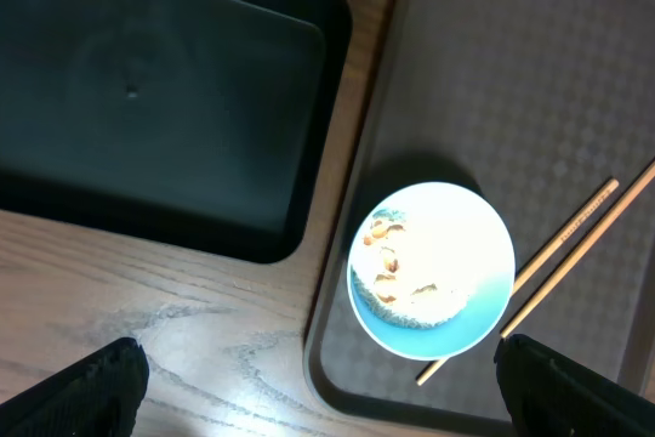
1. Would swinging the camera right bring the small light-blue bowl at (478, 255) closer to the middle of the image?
yes
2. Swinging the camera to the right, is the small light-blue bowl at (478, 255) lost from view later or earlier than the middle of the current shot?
later
